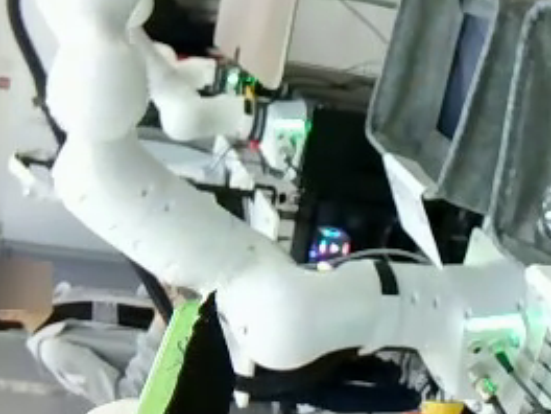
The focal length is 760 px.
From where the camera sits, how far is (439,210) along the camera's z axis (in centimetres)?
79.5

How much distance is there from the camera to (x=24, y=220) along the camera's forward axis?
214.86 inches

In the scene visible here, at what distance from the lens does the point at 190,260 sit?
0.88 m

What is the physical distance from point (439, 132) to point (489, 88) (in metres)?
0.25

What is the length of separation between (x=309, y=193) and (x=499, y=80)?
152.0 centimetres

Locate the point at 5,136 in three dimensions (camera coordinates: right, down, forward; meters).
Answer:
(-1.993, -0.469, 5.344)

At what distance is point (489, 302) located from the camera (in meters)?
0.95

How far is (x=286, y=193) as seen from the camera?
214.0cm

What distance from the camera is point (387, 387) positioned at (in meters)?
2.52

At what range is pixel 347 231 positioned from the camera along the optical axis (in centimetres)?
235.8

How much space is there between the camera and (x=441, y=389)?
110.1 cm

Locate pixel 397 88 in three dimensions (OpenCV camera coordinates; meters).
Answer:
(0.150, -0.145, 0.924)

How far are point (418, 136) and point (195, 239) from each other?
0.992ft

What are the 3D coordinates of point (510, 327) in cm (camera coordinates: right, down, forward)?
(29.3, 15.6, 92.5)

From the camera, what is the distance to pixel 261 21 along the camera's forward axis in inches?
80.91

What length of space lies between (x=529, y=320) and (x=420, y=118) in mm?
295
